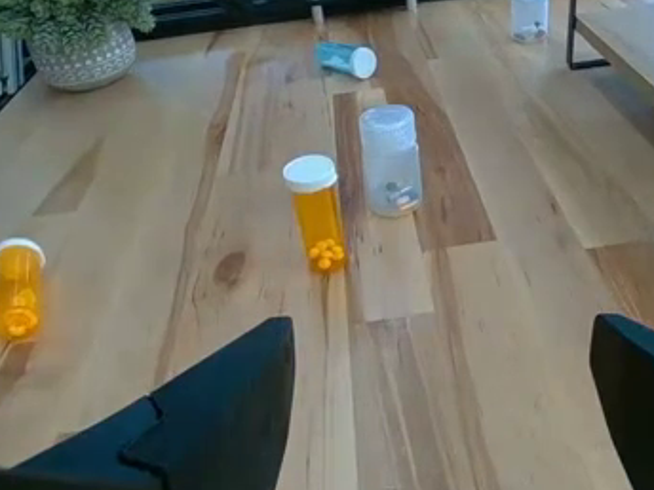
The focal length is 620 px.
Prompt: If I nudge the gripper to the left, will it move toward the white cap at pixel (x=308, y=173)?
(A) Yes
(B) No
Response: (A)

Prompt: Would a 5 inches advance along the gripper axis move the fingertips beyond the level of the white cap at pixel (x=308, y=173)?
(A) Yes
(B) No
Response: (B)

